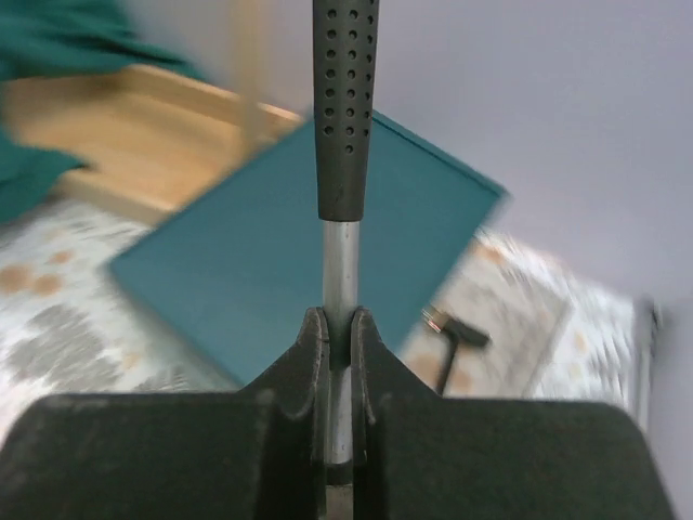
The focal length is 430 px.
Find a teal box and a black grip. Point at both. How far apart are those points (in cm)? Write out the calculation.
Teal box: pixel (230, 271), depth ≈ 35.5 cm
Black grip: pixel (344, 26), depth ≈ 9.6 cm
Difference across the image ≈ 11.4 cm
Depth difference = 35.5 - 9.6 = 25.9 cm
Distance = √(difference across the image² + depth difference²) = √(11.4² + 25.9²) = 28.3 cm
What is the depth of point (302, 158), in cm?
43.6
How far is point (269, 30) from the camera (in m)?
0.565
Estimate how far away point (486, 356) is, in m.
0.527
